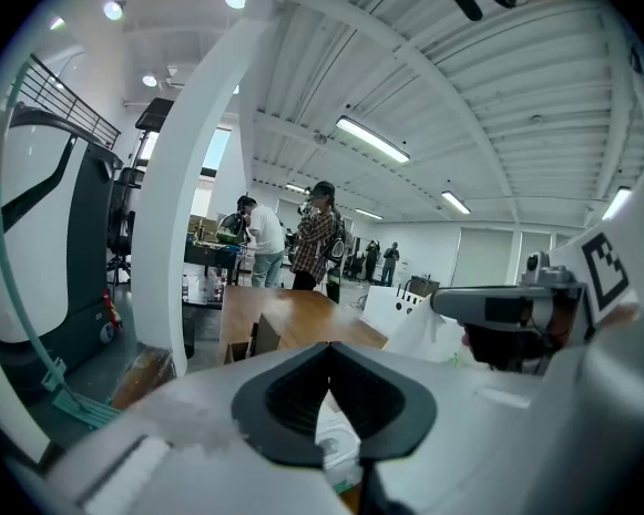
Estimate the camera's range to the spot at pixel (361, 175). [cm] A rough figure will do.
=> 348 centimeters
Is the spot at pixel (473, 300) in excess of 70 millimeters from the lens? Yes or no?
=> yes
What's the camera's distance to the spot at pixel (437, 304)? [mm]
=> 143 millimeters
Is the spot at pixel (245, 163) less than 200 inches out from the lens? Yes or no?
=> yes
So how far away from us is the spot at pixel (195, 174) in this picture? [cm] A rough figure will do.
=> 75 centimeters
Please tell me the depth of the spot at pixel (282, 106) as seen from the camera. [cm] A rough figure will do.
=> 185 centimeters
